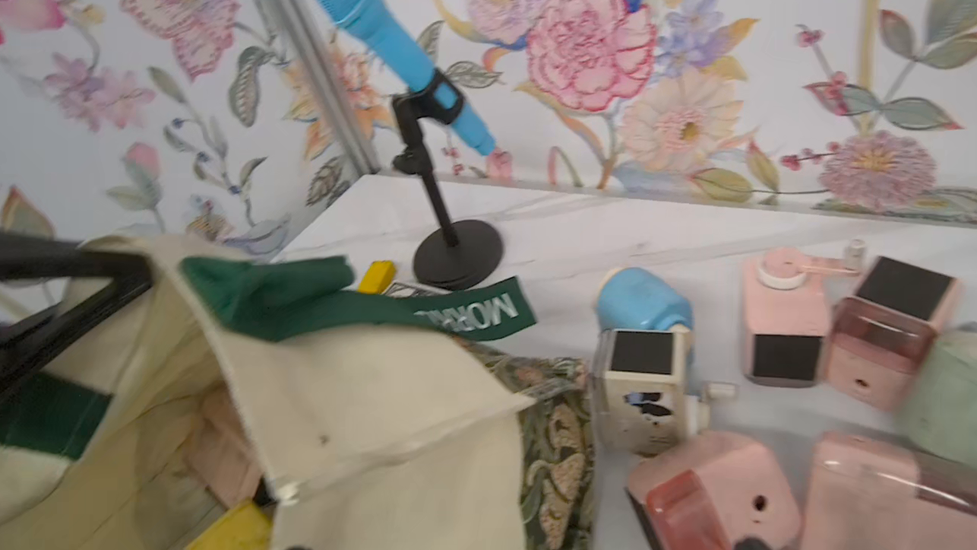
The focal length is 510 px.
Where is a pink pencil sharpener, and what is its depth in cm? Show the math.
Position in the image: (710, 495)
Opposite edges: (645, 535), (783, 471)
Apparent span = √((783 - 645)² + (535 - 471)²) = 152 px
Actual span ≈ 8.2 cm
Distance from the camera = focal length × actual span / apparent span = 510 × 8.2 / 152 = 27.5 cm
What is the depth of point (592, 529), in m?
0.350
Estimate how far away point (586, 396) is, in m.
0.339
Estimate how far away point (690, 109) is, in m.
0.536
